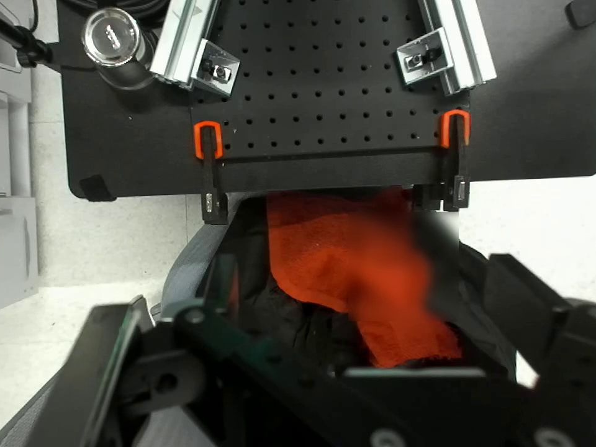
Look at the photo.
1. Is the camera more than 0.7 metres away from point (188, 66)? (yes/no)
No
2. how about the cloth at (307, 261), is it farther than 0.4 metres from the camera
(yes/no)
Yes
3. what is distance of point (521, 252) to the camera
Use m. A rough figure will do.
Approx. 1.33 metres
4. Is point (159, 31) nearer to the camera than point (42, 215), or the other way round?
Point (159, 31)
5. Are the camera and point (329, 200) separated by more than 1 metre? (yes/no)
No
